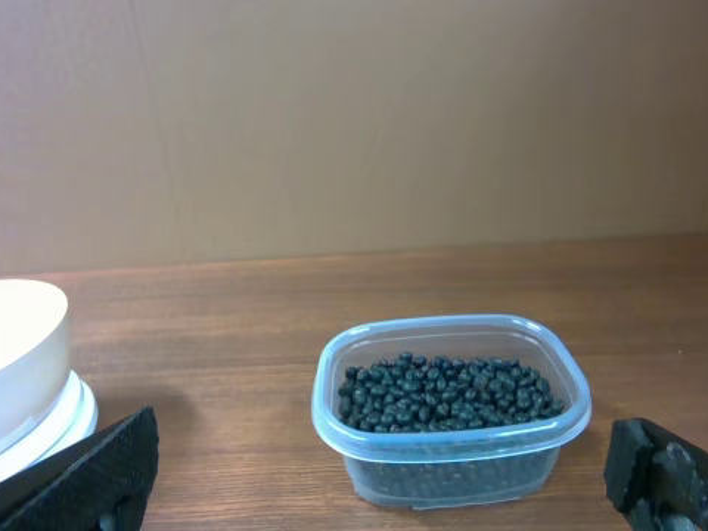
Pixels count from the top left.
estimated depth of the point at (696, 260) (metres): 0.546
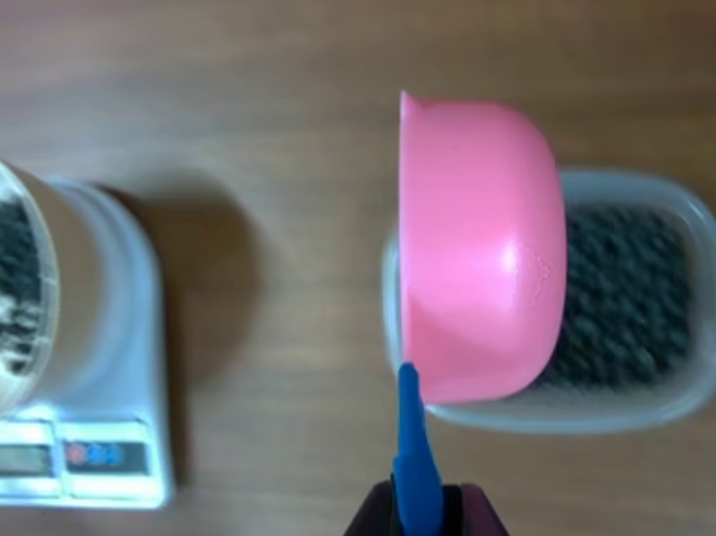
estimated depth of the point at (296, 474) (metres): 0.390
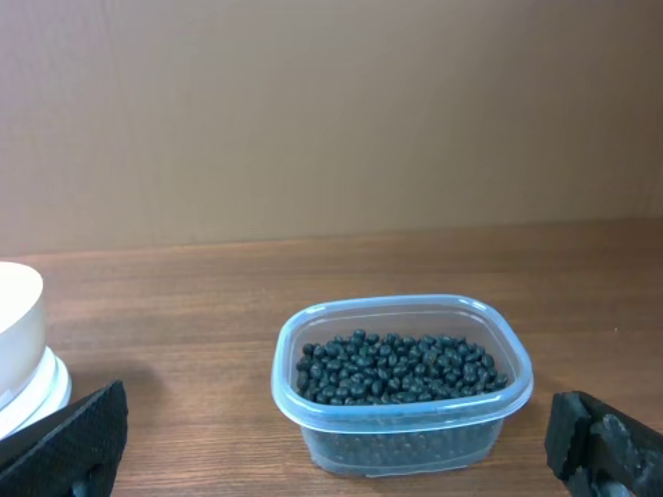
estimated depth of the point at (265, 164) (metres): 0.595
